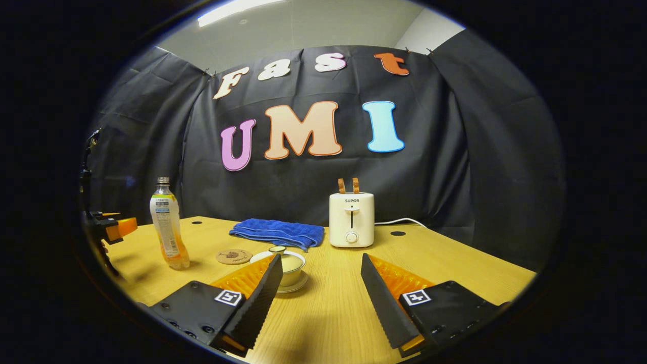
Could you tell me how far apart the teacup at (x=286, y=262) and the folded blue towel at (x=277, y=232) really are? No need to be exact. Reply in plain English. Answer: Looks like 28 cm.
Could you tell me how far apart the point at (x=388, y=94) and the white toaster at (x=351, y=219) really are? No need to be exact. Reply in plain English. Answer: Looks like 76 cm.
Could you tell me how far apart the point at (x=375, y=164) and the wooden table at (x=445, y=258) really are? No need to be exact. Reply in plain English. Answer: Looks like 55 cm.
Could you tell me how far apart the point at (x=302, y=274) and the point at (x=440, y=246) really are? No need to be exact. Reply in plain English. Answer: Looks like 39 cm.
